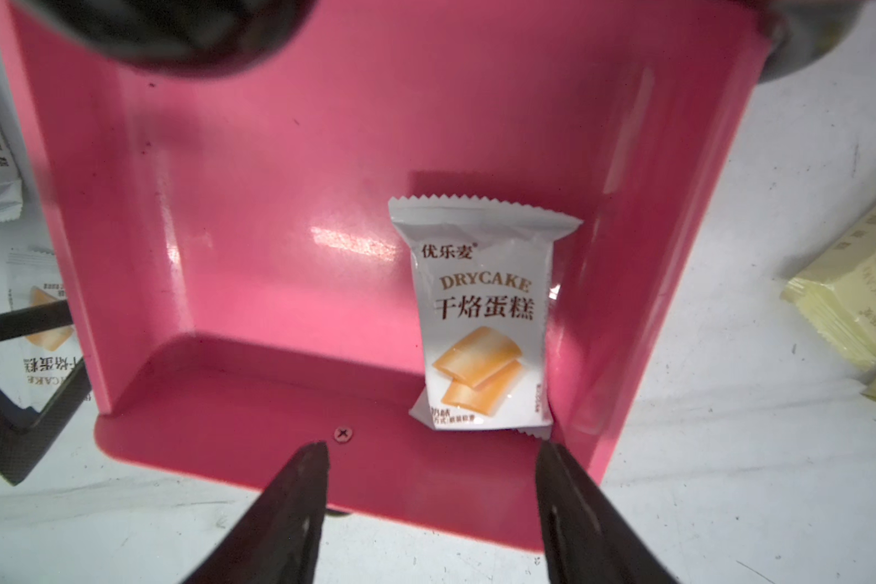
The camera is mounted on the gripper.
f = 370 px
Along the approach axis only, how far from the fingertips to the pink drawer at (352,236) in cm? Digits only.
7.3
Lateral shift needed to align the end effector with the pink drawer at (352,236) in cm? Digits only. Positive means right.
-3.4
Wrist camera view: which way, up or down, to aim the gripper at the pink drawer at (352,236)?
up
